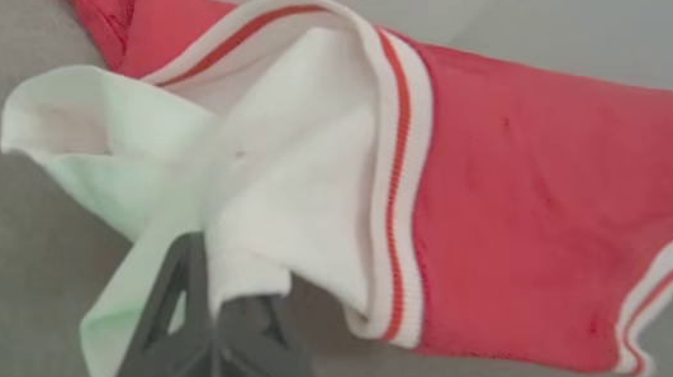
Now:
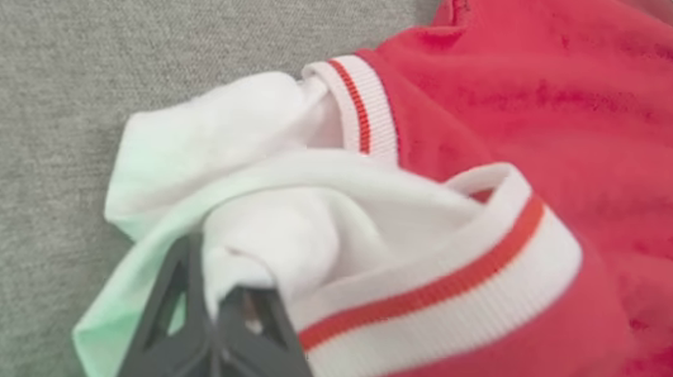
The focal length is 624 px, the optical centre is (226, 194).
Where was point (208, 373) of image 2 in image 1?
on the gripper
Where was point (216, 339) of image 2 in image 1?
on the gripper
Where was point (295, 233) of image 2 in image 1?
moved
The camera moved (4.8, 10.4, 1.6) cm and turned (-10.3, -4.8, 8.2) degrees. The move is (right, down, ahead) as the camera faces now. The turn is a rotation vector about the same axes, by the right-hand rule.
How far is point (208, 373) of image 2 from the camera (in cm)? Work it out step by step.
Same point in image 1: it moves with the camera, so can't triangulate
Depth by eye ~ 8.0 cm
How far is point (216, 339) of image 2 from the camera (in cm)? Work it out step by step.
Same point in image 1: it moves with the camera, so can't triangulate
Depth by eye ~ 8.1 cm
